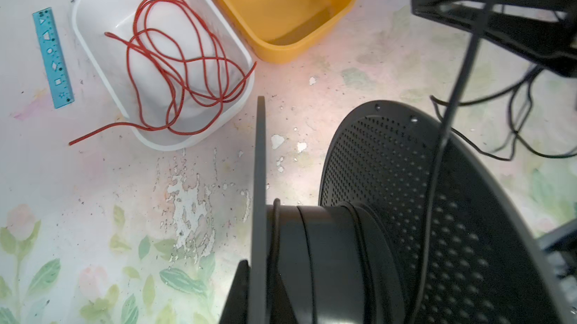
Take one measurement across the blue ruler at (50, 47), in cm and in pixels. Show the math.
Actual size ≈ 16.0 cm
Edges: (41, 11), (65, 105)
Apparent size = √((65 - 41)² + (105 - 11)²) = 97 px
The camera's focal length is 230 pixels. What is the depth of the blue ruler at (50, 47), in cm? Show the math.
Depth = focal length × actual size / apparent size = 230 × 16.0 / 97 = 37.9 cm
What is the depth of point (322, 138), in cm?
33.6
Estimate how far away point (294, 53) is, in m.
0.324
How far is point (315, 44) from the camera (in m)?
0.361
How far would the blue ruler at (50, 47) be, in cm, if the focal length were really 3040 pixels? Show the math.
Depth = focal length × actual size / apparent size = 3040 × 16.0 / 97 = 501.4 cm
